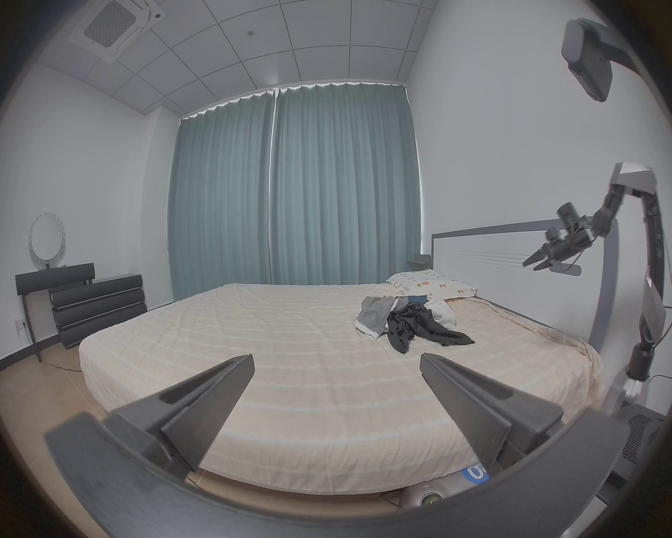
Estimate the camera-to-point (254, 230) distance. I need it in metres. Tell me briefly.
Its depth is about 1.96m.
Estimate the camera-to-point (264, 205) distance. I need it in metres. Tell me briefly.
Its depth is about 1.92m.
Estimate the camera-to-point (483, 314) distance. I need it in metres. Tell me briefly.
Its depth is about 0.75m.
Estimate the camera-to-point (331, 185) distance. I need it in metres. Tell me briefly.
Its depth is about 1.88m.
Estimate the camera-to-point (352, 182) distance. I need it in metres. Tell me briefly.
Its depth is about 1.87m.
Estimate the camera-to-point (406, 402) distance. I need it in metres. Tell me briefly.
Its depth is about 0.33m.
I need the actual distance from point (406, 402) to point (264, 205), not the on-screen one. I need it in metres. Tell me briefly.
Roughly 2.12m in a straight line.
